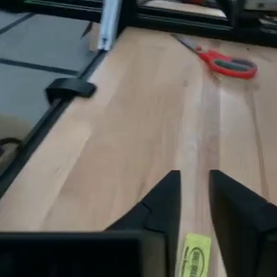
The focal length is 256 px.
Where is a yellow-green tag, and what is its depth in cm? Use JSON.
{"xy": [193, 257], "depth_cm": 19.2}
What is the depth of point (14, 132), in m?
0.26
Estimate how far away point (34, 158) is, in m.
0.25
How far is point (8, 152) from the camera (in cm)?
23.9
